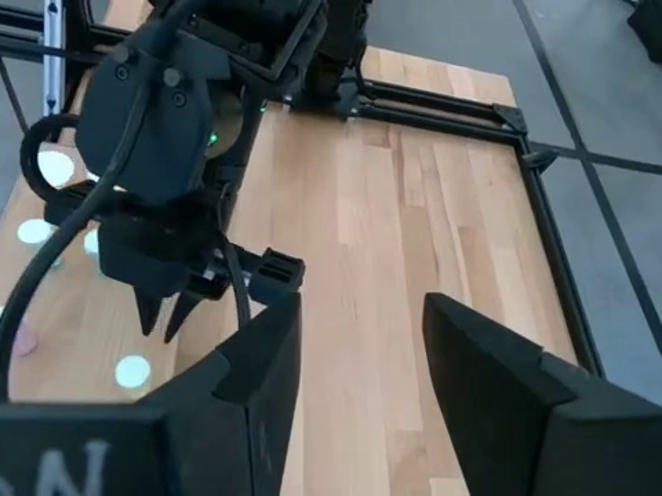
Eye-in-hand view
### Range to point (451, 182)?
Looks like 72.6 cm.

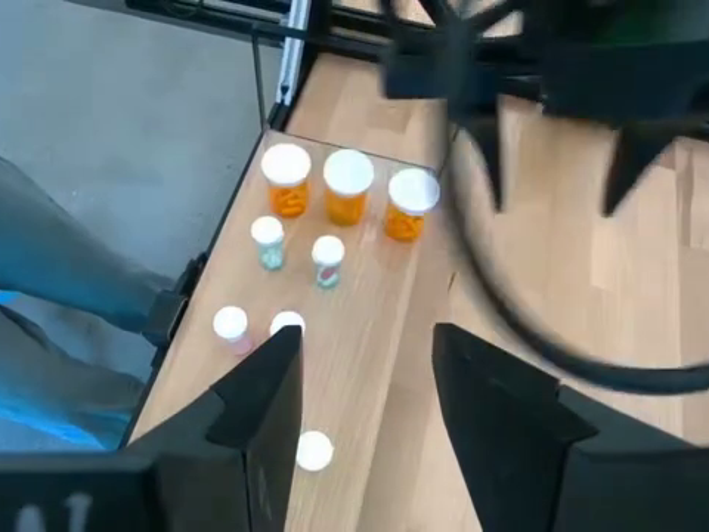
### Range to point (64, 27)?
Looks like 180.8 cm.

